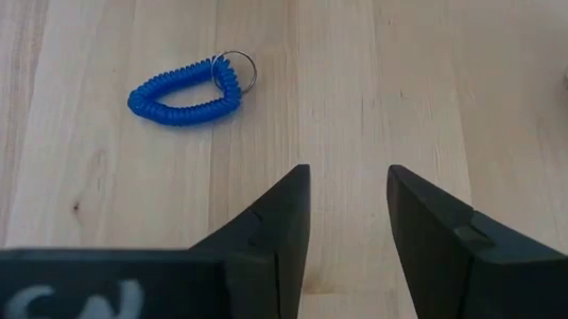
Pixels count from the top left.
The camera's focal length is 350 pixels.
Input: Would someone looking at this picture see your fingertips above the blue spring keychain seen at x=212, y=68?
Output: No
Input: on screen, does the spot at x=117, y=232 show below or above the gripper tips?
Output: Below
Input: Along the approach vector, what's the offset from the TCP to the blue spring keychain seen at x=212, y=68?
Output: About 3.5 in
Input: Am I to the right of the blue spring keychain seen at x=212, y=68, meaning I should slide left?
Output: Yes
